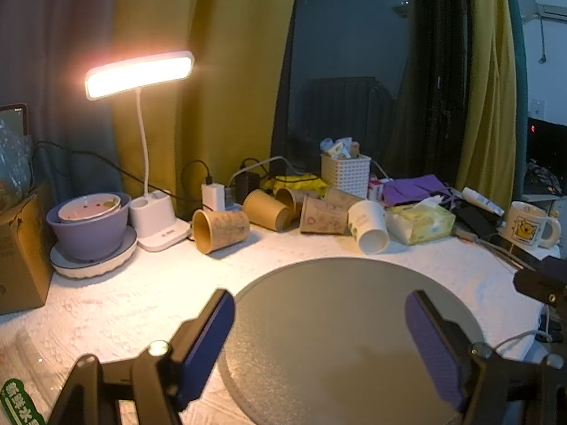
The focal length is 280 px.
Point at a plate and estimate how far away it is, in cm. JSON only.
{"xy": [93, 268], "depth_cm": 30.4}
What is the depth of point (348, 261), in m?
0.437
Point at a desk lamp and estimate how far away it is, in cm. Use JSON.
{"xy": [156, 223], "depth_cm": 44.8}
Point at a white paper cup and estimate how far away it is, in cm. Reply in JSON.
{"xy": [368, 227], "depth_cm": 44.8}
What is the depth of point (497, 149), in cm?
101.1
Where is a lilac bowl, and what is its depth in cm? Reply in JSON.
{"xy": [90, 240], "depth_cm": 31.2}
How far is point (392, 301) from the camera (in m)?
0.346
